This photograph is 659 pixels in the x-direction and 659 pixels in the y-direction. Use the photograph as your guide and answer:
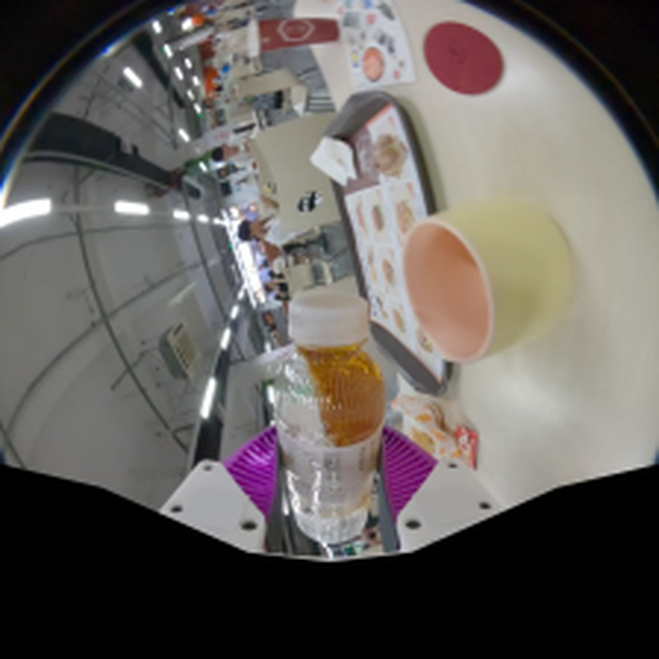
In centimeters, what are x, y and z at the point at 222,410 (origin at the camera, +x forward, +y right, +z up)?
(487.6, -225.9, -171.4)

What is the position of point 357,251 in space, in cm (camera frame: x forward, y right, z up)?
(49.5, 5.5, 15.3)

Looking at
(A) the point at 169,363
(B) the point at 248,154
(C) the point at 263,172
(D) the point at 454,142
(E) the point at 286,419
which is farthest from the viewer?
(A) the point at 169,363

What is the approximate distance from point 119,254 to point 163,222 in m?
2.337

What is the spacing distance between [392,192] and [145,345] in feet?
16.514

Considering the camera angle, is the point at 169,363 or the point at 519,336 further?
the point at 169,363

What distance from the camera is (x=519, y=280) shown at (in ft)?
0.305

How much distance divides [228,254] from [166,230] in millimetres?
2397

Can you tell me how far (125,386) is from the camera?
302.6 centimetres

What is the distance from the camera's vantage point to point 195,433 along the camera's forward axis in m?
3.328

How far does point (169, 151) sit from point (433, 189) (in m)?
7.975

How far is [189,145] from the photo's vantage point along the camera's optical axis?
4833 millimetres

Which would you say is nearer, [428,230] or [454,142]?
[428,230]

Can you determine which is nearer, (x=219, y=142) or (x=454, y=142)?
(x=454, y=142)

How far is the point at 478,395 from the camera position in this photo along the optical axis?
10.28 inches

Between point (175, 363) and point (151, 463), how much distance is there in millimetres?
1831

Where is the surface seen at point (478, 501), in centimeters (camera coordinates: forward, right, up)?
(6.3, 5.3, -6.1)

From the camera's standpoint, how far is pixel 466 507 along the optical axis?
6.2cm

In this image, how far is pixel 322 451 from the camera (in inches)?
4.01

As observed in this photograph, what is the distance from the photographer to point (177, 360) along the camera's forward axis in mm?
3804

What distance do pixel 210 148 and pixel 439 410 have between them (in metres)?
7.599

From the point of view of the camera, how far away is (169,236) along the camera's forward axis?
18.096ft

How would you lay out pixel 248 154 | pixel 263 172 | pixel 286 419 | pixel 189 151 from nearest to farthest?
pixel 286 419 < pixel 263 172 < pixel 248 154 < pixel 189 151
